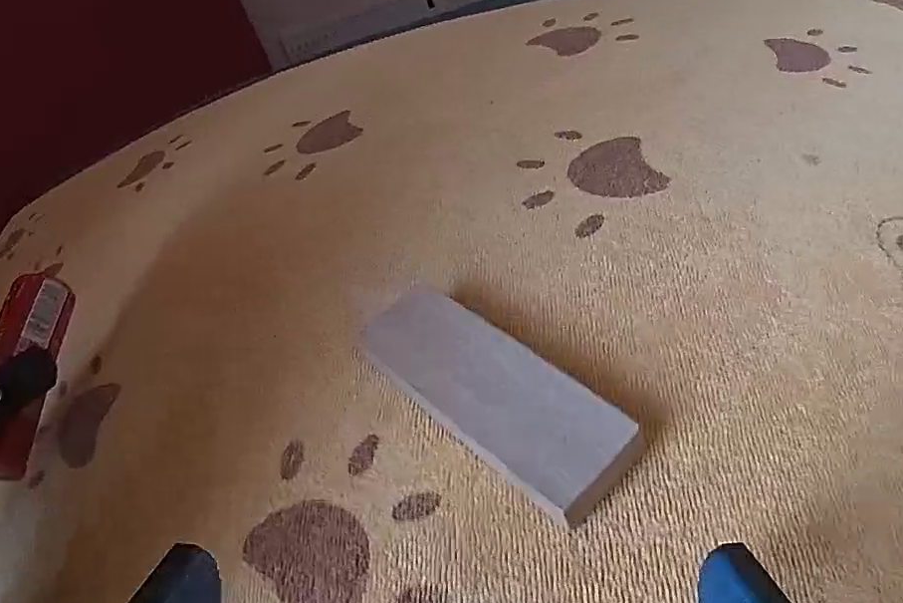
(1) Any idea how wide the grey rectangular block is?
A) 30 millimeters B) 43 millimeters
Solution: A
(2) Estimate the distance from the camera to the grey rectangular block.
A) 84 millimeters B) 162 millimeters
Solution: B
